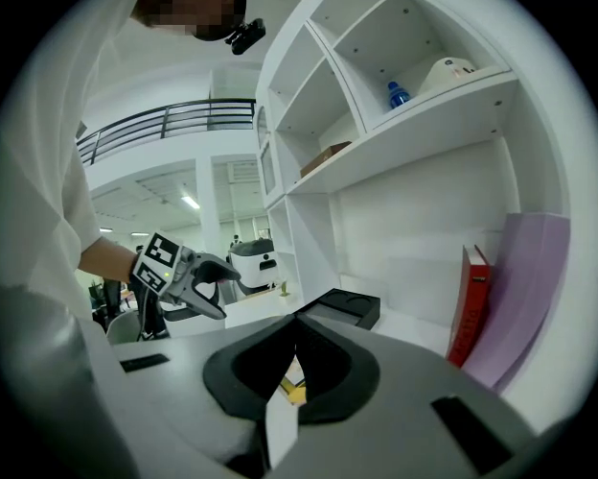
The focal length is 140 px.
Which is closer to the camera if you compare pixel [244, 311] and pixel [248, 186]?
pixel [244, 311]
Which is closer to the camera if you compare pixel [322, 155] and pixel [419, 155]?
pixel [419, 155]
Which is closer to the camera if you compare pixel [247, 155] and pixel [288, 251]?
pixel [288, 251]
